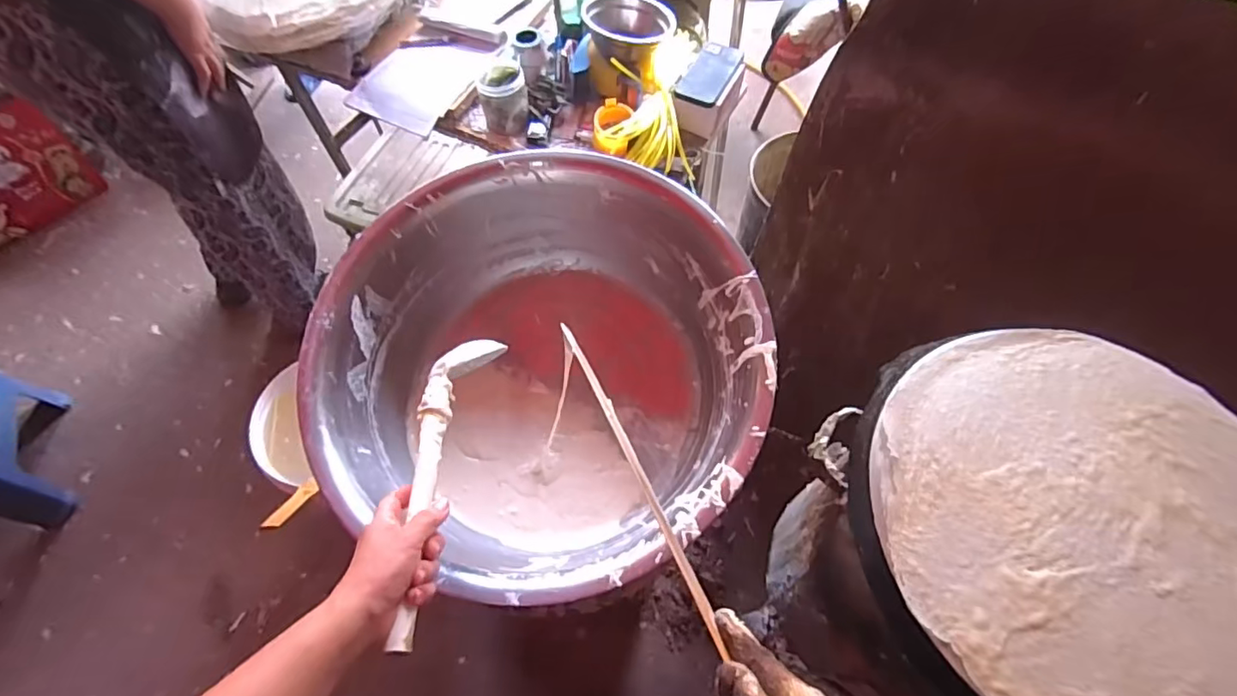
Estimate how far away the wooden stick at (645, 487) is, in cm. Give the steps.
Edge pixels: (564, 323), (730, 659)
Physical span: about 33.1 cm
Span in pixels = sqrt((730 - 564)^2 + (659 - 323)^2) = 375 px
Focal length: about 560 px
Depth = focal length * physical span / span in pixels = 560 * 33.1 / 375 = 49.4 cm
